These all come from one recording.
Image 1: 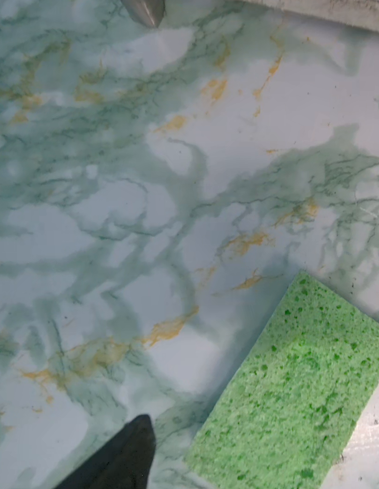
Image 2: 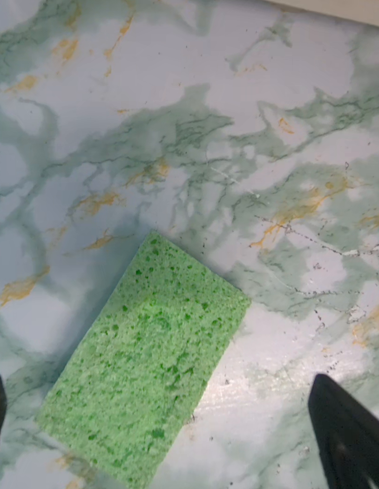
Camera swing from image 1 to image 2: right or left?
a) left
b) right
b
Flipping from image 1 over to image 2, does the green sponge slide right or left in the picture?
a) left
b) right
a
